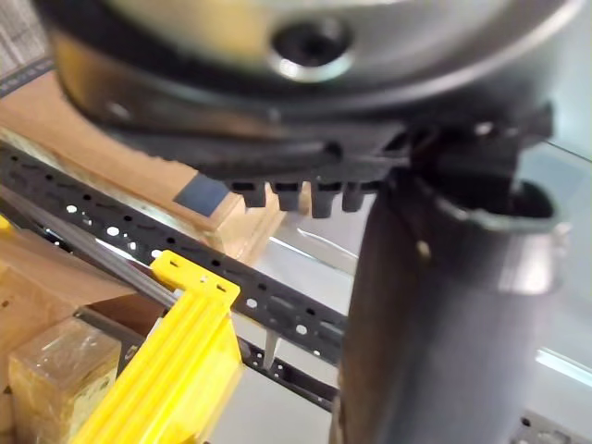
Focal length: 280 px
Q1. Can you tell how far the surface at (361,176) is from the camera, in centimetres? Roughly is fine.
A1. 7 centimetres

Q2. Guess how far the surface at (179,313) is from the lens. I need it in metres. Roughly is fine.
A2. 0.28 metres

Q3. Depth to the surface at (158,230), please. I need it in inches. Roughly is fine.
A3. 13 inches

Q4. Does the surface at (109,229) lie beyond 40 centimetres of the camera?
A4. nope

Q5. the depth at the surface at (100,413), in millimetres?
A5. 227 millimetres

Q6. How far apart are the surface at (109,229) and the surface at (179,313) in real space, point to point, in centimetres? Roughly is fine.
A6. 13 centimetres

